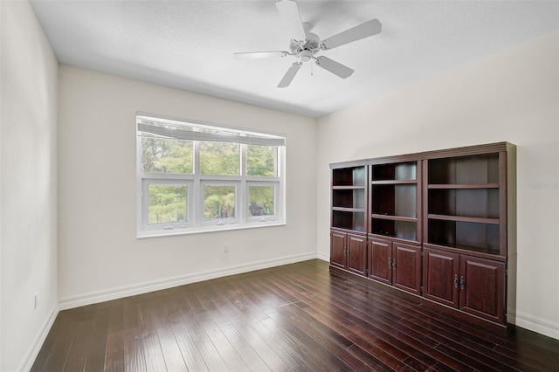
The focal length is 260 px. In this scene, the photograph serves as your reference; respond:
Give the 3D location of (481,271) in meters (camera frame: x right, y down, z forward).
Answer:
(1.98, 0.84, 2.56)

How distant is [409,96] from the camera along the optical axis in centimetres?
357

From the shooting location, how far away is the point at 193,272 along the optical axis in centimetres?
370

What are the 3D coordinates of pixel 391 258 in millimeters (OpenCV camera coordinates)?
(1465, 952, 3408)

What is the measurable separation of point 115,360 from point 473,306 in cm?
326

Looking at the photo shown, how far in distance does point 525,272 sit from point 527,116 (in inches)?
59.6

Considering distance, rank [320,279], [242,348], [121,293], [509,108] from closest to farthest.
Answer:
[242,348], [509,108], [121,293], [320,279]

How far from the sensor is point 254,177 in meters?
4.46

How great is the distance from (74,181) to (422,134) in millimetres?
4289

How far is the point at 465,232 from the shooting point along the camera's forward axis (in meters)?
3.02

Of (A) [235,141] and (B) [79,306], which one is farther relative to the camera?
(A) [235,141]

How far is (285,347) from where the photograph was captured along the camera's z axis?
218 centimetres

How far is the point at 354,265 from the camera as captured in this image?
12.9ft

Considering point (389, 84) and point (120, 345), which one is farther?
point (389, 84)

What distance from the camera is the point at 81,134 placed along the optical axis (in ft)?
9.88

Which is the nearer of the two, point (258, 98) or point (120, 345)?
point (120, 345)

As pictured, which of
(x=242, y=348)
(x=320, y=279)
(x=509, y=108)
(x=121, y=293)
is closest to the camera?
(x=242, y=348)

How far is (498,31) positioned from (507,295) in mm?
2423

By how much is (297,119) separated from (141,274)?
3510 mm

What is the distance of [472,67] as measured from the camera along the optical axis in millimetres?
2920

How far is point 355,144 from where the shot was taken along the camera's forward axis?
4.35m

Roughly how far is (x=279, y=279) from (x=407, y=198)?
2150 mm

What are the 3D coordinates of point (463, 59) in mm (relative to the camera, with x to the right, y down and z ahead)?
(2010, -1380, 2855)
